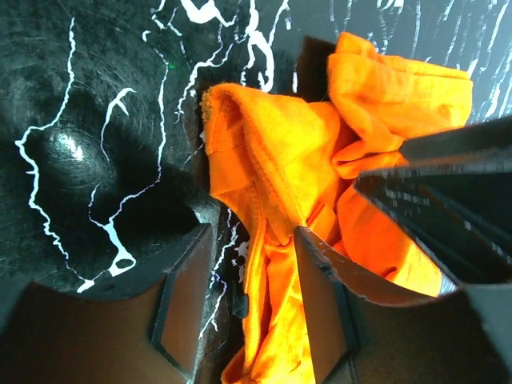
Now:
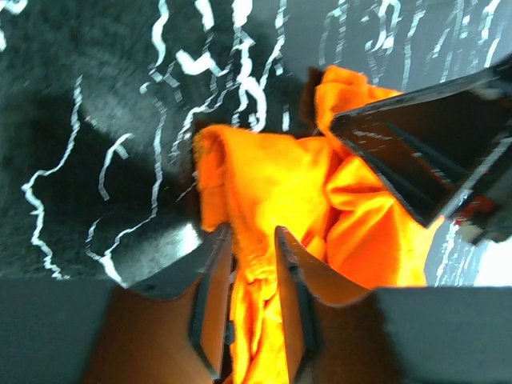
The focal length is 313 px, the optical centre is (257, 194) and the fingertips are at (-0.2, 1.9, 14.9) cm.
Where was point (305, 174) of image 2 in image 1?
[318, 139]
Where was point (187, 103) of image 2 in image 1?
[191, 57]
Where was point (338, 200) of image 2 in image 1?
[347, 170]
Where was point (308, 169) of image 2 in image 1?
[321, 134]
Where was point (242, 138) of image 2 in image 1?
[256, 98]
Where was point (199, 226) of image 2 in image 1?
[208, 193]
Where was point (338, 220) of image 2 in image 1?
[345, 189]
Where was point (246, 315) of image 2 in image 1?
[260, 288]
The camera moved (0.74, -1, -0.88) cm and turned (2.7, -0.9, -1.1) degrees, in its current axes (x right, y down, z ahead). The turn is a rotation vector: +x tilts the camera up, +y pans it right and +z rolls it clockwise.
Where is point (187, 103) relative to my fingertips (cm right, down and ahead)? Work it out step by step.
In image 1: (191, 57)
Lens distortion: small
With the camera's turn undone = (191, 57) rotated by (-2.7, 0.9, 1.1) degrees = (200, 73)
Parallax in y = 73 − 103 = -30 px
Pixels from centre = 73 − 194 = -121 px
Depth = (focal length × move down − pixels from centre × move ahead) / parallax = (313 × (-1) − (-121) × (-0.88)) / (-30) = (-313 − 106.48) / (-30) = -419.48 / (-30) = 14.0 cm
Right of the camera = (x − centre x) × depth / focal length = (187 − 257) × 14.0 / 313 = -3.1 cm
Down from the camera = (y − centre y) × depth / focal length = (103 − 194) × 14.0 / 313 = -4.1 cm
From the fingertips = (right, down, depth) − fingertips = (-3.1, -4.1, 14.0) − (-0.2, 1.9, 14.9) = (-2.9, -6.0, -0.9) cm
Between the fingers? no
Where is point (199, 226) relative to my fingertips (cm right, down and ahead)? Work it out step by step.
In image 1: (208, 193)
Lens distortion: small
With the camera's turn undone = (208, 193) rotated by (-2.7, 0.9, 1.1) degrees = (213, 207)
Parallax in y = 207 − 226 = -19 px
Pixels from centre = 207 − 194 = 13 px
Depth = (focal length × move down − pixels from centre × move ahead) / parallax = (313 × (-1) − 13 × (-0.88)) / (-19) = (-313 − (-11.44)) / (-19) = -301.56 / (-19) = 15.9 cm
Right of the camera = (x − centre x) × depth / focal length = (199 − 257) × 15.9 / 313 = -2.9 cm
Down from the camera = (y − centre y) × depth / focal length = (226 − 194) × 15.9 / 313 = 1.6 cm
From the fingertips = (right, down, depth) − fingertips = (-2.9, 1.6, 15.9) − (-0.2, 1.9, 14.9) = (-2.7, -0.3, 1.0) cm
Between the fingers? maybe
